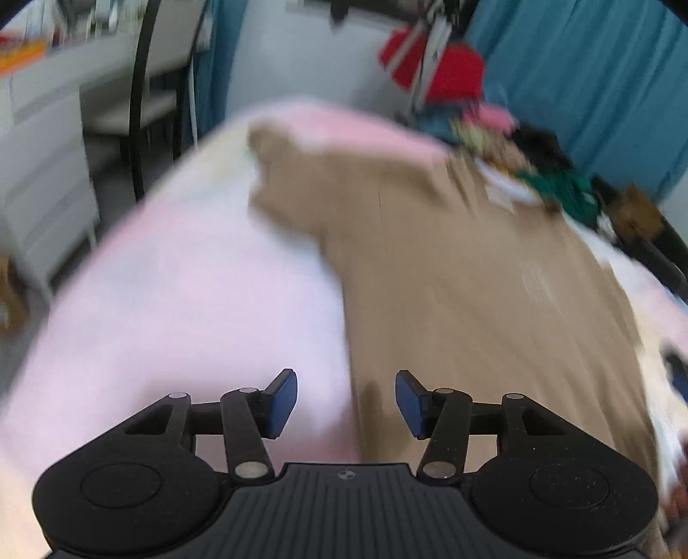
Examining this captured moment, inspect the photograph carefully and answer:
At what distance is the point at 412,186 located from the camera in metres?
0.334

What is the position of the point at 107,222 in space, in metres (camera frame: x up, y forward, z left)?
(0.326, 1.014, 0.994)

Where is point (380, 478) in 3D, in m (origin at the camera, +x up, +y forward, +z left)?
(-0.037, 0.060, -0.006)

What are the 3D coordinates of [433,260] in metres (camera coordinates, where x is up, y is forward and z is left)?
(0.036, 0.275, -0.073)

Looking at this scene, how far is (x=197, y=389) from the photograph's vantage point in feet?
0.526

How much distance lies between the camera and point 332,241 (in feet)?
0.841

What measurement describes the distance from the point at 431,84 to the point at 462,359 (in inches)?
45.49

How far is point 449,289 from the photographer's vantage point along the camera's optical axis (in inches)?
10.20

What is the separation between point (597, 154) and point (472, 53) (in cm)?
98.2

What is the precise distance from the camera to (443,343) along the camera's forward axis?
0.735 ft

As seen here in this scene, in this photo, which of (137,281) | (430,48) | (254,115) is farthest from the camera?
(430,48)

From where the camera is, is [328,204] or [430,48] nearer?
[328,204]

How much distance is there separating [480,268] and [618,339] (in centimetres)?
22.1

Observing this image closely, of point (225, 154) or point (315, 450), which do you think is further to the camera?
point (225, 154)

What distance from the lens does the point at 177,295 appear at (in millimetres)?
194

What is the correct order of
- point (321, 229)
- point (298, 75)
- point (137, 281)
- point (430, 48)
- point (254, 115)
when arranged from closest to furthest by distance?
point (137, 281) → point (321, 229) → point (254, 115) → point (430, 48) → point (298, 75)

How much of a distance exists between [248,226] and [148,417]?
0.631 feet

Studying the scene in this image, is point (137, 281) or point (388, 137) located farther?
point (388, 137)

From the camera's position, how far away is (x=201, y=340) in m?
0.179

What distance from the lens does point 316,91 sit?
1.349 metres

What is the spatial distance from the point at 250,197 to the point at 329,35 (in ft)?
4.776

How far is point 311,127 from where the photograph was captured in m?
0.376

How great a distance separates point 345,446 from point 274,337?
78mm
